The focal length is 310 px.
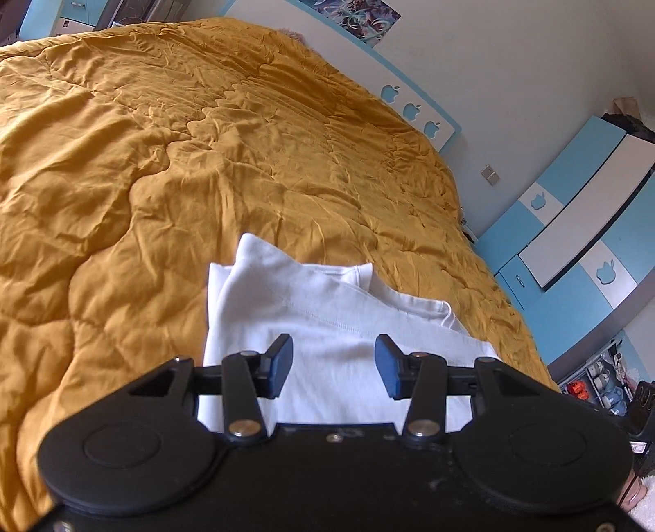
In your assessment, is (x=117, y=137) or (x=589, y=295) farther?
(x=589, y=295)

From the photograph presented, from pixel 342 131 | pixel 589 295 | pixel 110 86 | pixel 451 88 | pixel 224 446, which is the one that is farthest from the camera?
pixel 451 88

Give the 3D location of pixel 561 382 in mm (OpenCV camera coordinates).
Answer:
(1546, 798, 1577)

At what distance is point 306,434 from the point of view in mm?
61

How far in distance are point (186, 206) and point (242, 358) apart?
225 mm

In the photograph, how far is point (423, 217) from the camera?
1022mm

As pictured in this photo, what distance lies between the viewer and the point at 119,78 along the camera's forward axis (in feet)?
1.155

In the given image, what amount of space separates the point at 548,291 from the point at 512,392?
2.007 meters

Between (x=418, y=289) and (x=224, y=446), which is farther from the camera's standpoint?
(x=418, y=289)

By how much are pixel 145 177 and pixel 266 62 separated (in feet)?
3.361

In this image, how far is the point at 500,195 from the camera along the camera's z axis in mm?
2099

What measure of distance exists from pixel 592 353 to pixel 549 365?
1.503ft

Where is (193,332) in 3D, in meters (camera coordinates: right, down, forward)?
(-0.100, 0.046, 0.194)

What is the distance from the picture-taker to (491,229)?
7.318ft

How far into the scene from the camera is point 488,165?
1.926 metres

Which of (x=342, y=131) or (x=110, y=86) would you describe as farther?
(x=342, y=131)

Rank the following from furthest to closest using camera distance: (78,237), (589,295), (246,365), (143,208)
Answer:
(589,295)
(143,208)
(78,237)
(246,365)

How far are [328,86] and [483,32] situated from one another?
1163 millimetres

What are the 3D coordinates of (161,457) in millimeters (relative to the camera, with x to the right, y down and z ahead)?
(-35, 38, 45)

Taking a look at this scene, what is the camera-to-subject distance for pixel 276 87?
3.335 feet

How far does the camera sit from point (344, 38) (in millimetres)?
1311

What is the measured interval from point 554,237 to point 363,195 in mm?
1720

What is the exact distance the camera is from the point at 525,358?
0.678 metres
